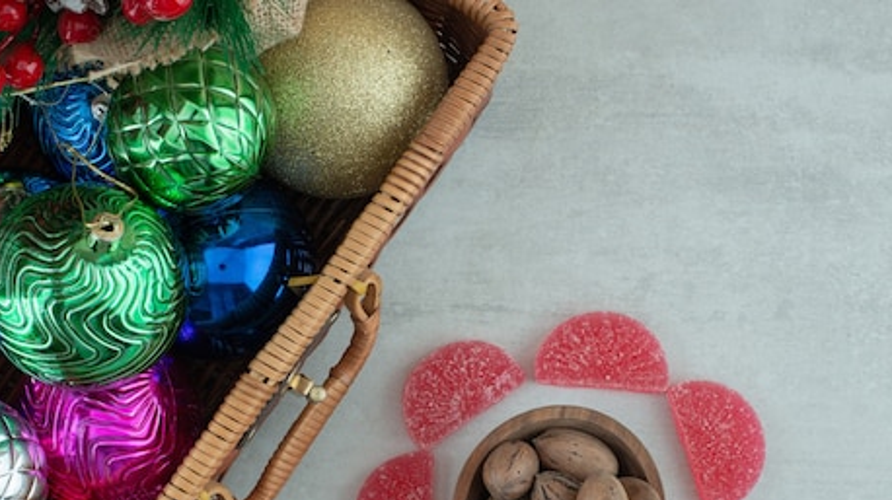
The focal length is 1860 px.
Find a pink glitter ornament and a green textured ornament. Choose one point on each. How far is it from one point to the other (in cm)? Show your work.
Pink glitter ornament: at (113, 438), depth ~ 68.2 cm
Green textured ornament: at (82, 286), depth ~ 62.8 cm
Gap across the image ~ 5.2 cm
Depth gap = 68.2 - 62.8 = 5.4 cm
Straight-line distance = sqrt(gap across the image**2 + depth gap**2) = sqrt(5.2**2 + 5.4**2) = 7.5 cm
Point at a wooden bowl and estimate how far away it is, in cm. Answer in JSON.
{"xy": [628, 467], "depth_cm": 75.3}
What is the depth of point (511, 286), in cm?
78.9
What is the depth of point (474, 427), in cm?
78.7
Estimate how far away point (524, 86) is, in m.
0.793
